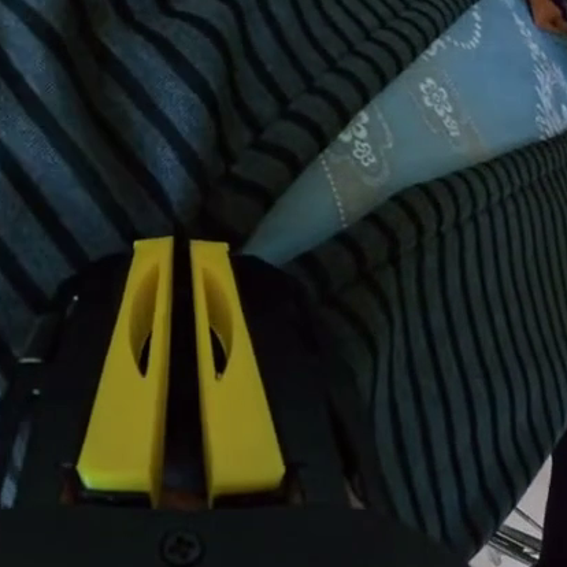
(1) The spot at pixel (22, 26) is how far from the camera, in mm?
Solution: Approximately 156 mm.
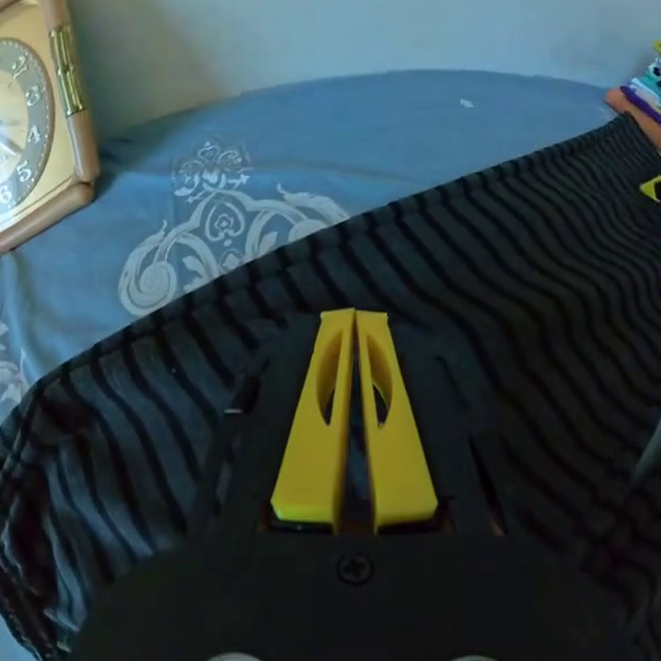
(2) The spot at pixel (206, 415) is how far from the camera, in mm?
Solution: Approximately 237 mm.
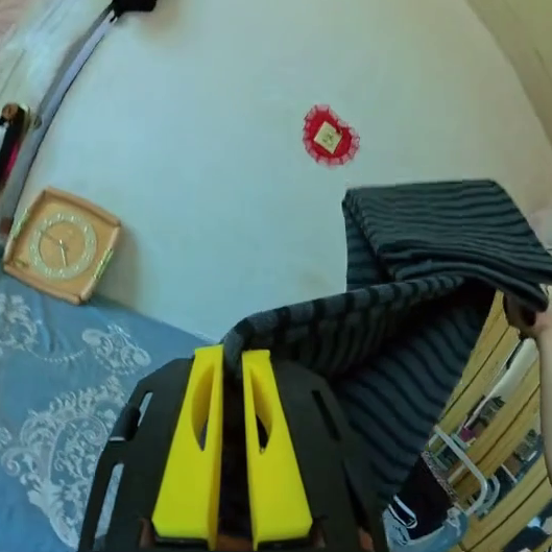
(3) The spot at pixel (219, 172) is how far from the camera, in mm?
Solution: Approximately 1283 mm.
